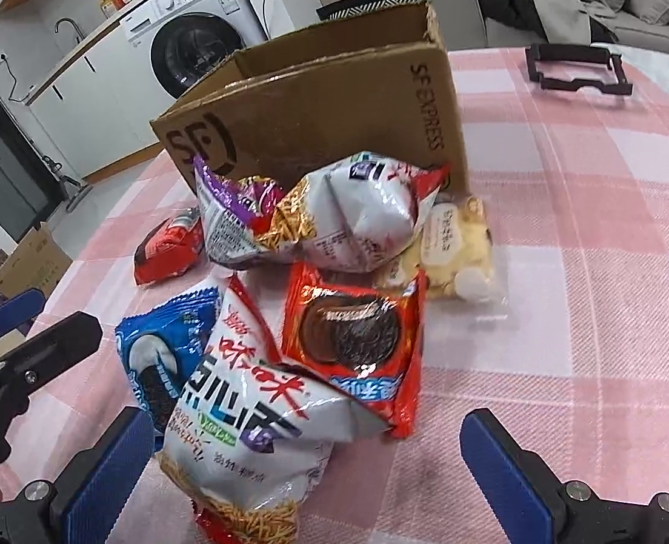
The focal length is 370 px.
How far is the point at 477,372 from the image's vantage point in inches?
5.86

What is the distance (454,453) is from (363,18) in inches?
12.79

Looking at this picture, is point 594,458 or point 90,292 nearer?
point 594,458

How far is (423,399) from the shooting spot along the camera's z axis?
148 mm

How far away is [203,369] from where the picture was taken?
121 mm

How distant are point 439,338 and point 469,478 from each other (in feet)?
0.215

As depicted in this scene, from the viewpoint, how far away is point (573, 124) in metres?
0.252

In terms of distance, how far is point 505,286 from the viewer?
0.173 metres

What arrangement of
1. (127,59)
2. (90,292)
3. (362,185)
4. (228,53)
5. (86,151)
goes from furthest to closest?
(86,151), (127,59), (228,53), (90,292), (362,185)

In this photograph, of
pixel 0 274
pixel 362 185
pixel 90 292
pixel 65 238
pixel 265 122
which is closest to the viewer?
pixel 362 185

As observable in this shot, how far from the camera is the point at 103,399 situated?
0.207 metres

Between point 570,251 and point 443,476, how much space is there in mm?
135

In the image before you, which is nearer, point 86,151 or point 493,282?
point 493,282

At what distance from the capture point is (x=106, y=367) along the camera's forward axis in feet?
0.748

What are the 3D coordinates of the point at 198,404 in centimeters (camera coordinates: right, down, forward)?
(-4.6, 4.5, 11.4)

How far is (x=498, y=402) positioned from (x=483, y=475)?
0.186 ft

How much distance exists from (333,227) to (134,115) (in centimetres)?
216.9

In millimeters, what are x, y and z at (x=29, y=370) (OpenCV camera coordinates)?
(-115, 34, 102)

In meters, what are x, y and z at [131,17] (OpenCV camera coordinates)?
(-0.894, -1.217, 1.231)

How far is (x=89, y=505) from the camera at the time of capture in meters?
0.057

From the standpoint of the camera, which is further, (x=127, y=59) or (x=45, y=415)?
(x=127, y=59)

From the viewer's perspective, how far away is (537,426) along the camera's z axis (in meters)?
0.124

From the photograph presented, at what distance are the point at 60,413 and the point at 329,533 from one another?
0.739 ft
